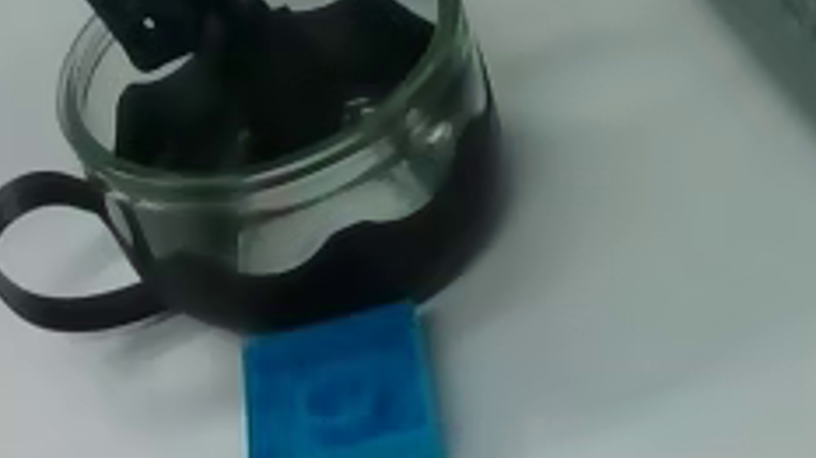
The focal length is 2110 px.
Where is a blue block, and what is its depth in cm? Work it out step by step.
Position in the image: (341, 403)
Edge pixels: (246, 429), (434, 384)
Size in the image = sqrt((434 - 246)^2 + (429 - 384)^2) = 193 px
Real size: about 3.3 cm
Distance from the camera = focal length * real size / size in the image = 2110 * 3.3 / 193 = 36.1 cm
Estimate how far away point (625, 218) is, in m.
0.39
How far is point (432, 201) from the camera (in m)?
0.37
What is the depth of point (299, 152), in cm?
36.2
